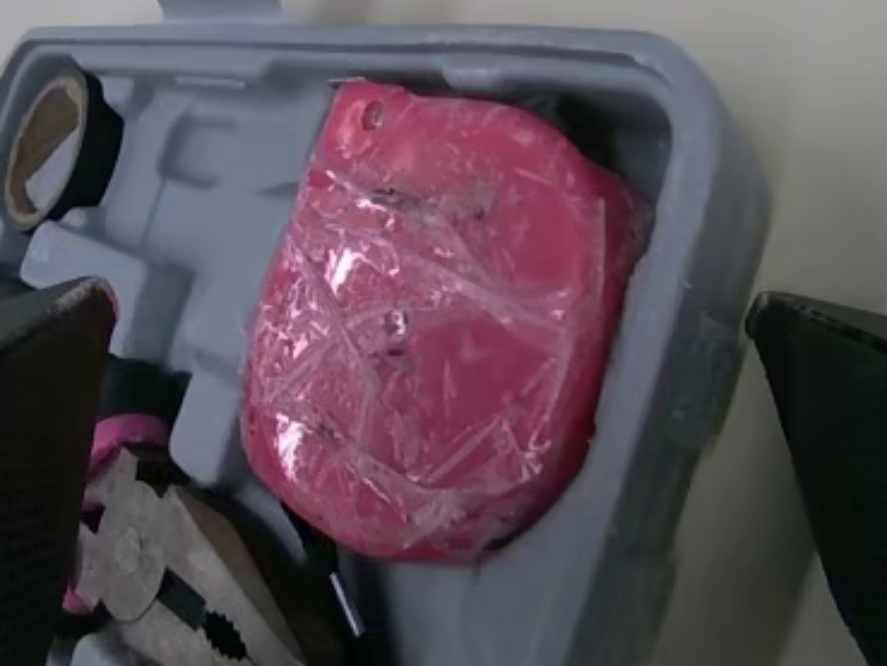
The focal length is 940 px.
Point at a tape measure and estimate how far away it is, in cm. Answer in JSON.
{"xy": [441, 364], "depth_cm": 10.3}
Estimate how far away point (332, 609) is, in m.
0.125
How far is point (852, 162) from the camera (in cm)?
10.1
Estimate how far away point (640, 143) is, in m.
0.109
